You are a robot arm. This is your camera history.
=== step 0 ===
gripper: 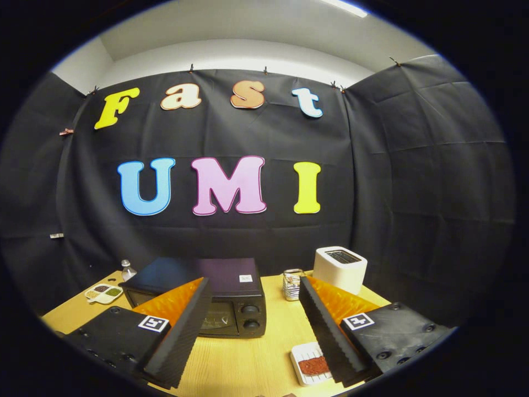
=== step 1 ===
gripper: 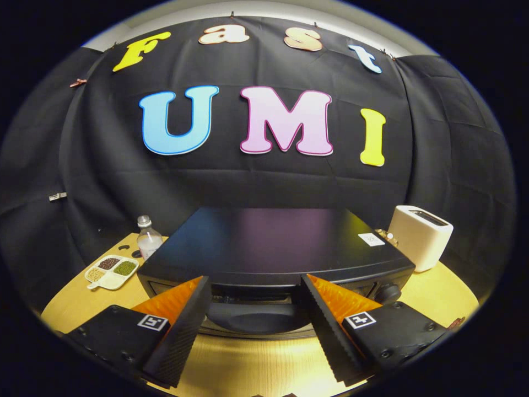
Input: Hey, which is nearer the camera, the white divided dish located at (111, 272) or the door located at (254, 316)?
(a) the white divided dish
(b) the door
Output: b
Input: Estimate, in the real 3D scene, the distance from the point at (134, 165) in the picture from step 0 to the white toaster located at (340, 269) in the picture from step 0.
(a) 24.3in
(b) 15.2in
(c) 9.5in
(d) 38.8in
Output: d
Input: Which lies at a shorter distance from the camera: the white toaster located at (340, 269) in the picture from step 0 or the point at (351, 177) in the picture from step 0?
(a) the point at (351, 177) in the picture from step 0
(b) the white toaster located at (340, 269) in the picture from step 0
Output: b
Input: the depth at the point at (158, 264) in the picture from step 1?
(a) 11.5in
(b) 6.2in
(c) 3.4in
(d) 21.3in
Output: b
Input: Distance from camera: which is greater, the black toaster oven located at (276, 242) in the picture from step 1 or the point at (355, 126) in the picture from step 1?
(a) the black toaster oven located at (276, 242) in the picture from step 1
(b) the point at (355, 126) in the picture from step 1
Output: b
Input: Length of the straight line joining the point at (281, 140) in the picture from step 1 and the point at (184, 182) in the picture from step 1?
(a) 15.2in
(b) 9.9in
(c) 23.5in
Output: a
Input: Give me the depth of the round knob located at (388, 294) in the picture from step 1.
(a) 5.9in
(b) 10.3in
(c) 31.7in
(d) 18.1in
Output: a
